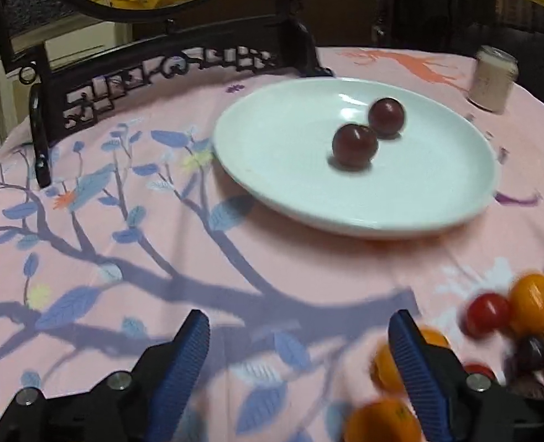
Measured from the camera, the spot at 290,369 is 17.2 centimeters away.
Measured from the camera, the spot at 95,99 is 35.4 centimeters away.
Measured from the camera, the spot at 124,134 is 34.5 centimeters away.
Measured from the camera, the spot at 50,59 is 90.2 centimeters away.
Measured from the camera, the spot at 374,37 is 104.4 centimeters away.
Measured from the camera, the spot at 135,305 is 20.2 centimeters away.
